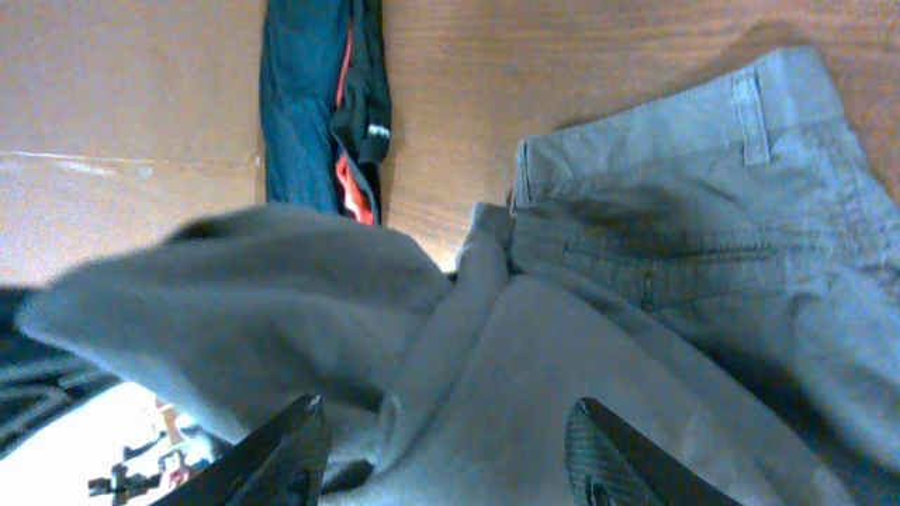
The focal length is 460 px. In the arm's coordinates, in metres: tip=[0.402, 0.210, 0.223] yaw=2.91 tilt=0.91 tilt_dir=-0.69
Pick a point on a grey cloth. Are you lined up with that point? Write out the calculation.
Grey cloth: at (677, 293)
Going straight down, the gripper lands at: (762, 301)
Gap right in the picture ~ -0.044 m
Gap up in the picture ~ -0.001 m
Picture right, in the arm's axes = (cos(yaw), sin(yaw)) = (cos(2.91), sin(2.91)) = (-0.973, 0.230)
Picture up, in the arm's axes = (-sin(yaw), cos(yaw)) = (-0.230, -0.973)
Move = gap right * picture right + gap up * picture up = -0.044 * (-0.973, 0.230) + (-0.001) * (-0.230, -0.973) = (0.043, -0.009) m
Goal = tip + move = (0.402, 0.210) + (0.043, -0.009) = (0.445, 0.201) m
Length of the move = sqrt(0.043**2 + (-0.009)**2) = 0.044 m
Lined up (within 0.02 m)? 0.044 >= 0.02, so no
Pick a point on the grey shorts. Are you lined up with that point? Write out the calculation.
Grey shorts: at (705, 198)
Going straight down, the gripper lands at: (762, 301)
Gap right in the picture ~ -0.033 m
Gap up in the picture ~ 0.054 m
Picture right, in the arm's axes = (cos(yaw), sin(yaw)) = (cos(2.91), sin(2.91)) = (-0.973, 0.230)
Picture up, in the arm's axes = (-sin(yaw), cos(yaw)) = (-0.230, -0.973)
Move = gap right * picture right + gap up * picture up = -0.033 * (-0.973, 0.230) + 0.054 * (-0.230, -0.973) = (0.020, -0.060) m
Goal = tip + move = (0.402, 0.210) + (0.020, -0.060) = (0.422, 0.150) m
Length of the move = sqrt(0.020**2 + (-0.060)**2) = 0.063 m
Lined up (within 0.02 m)? 0.063 >= 0.02, so no
